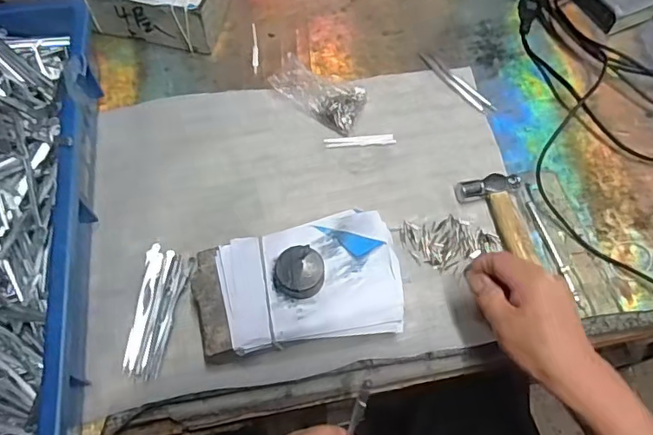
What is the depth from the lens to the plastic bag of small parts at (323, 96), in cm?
53.2
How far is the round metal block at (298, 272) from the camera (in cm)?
41.5
